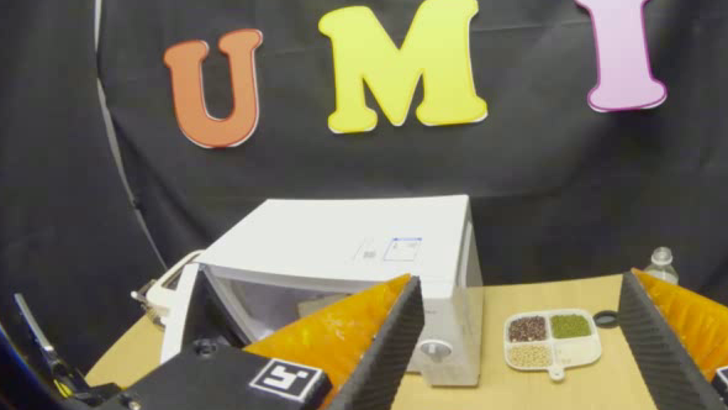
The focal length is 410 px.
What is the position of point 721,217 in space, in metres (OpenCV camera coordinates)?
(0.789, 0.082, 0.631)

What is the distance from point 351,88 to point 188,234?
0.78m

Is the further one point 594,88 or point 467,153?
point 467,153

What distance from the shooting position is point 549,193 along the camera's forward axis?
76.9cm

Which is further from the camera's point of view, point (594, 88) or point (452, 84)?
point (452, 84)

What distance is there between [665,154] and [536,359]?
545mm

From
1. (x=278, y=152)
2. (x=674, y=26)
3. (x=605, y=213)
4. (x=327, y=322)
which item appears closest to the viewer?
(x=327, y=322)

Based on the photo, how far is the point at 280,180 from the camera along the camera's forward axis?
38.82 inches

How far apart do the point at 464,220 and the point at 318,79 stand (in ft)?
1.61

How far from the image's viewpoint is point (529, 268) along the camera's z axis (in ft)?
2.84

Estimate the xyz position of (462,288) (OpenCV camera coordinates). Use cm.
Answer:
(12.0, 12.6, 49.8)

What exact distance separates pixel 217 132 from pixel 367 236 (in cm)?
60.0

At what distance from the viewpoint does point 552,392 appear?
1.616ft

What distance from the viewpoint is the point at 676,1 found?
483 millimetres

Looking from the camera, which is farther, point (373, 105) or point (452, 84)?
point (373, 105)

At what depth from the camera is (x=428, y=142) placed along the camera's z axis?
830 mm

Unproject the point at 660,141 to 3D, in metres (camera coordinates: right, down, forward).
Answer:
(0.597, -0.129, 0.627)

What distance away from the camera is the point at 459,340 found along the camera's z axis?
48.3 cm

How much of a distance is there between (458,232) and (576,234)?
0.40 meters

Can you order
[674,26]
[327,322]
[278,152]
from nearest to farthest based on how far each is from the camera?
[327,322]
[674,26]
[278,152]

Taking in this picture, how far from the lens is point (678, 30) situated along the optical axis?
51.2cm

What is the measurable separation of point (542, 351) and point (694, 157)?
1.839ft

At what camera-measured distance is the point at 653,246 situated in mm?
730
